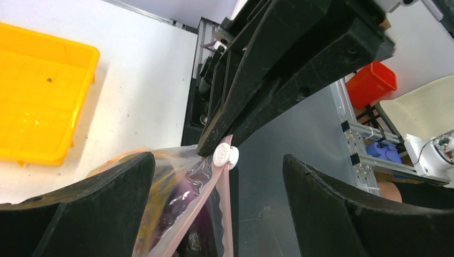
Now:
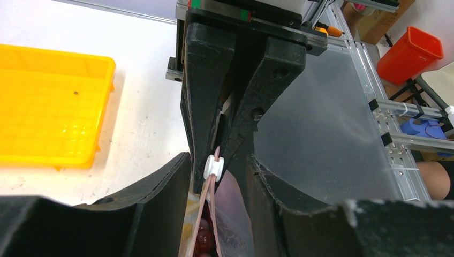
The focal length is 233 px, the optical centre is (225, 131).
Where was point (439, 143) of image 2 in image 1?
[396, 166]
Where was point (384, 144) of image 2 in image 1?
[352, 164]
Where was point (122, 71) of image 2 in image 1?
[105, 63]
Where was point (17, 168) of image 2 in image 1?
out of view
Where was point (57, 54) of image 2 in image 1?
[32, 35]
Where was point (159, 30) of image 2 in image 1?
[147, 26]
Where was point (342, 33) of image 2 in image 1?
hidden
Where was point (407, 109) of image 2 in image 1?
[373, 133]
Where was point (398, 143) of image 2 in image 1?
[364, 164]
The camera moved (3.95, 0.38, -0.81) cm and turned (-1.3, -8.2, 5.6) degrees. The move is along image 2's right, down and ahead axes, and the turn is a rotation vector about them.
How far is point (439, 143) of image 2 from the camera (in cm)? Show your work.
Match in image 1: (396, 166)
Lens distortion: small
Corrected for the turn = (396, 166) rotated by (1.3, 8.2, -5.6) degrees = (456, 144)
Parallax in x = 456 - 439 = 17 px
Pixels from centre = 456 - 225 = 231 px
Depth = (focal length · move right - pixels from centre · move ahead) / parallax = (233 · 3.95 - 231 · (-0.81)) / 17 = (920.35 - (-187.11)) / 17 = 1107.46 / 17 = 65.1 cm
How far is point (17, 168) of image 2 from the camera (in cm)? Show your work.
Match in image 1: out of view, so can't triangulate
Depth ≈ 40.5 cm
